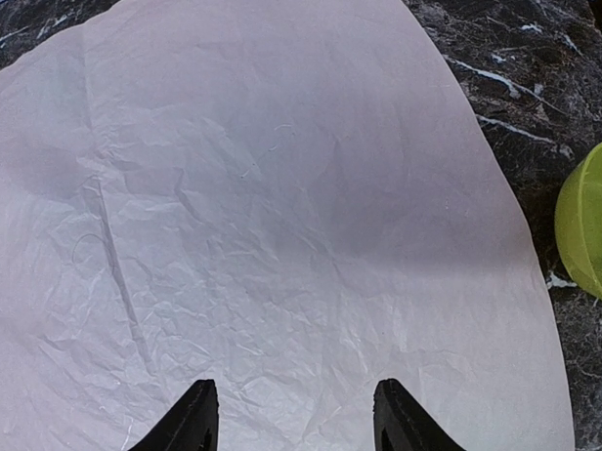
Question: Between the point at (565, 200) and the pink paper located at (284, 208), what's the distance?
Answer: Close to 0.184 meters.

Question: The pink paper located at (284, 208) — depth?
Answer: That's 0.207 meters.

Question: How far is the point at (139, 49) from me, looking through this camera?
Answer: About 0.231 meters from the camera.

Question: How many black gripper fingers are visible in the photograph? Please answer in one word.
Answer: Two

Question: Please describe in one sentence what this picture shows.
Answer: A pale, creased sheet resembling paper is spread over a dark, white-veined marble-like surface, with part of a yellow-green object at the right edge and two black gripper fingers at the bottom.

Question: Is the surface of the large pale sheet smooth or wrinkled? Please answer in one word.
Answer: Wrinkled

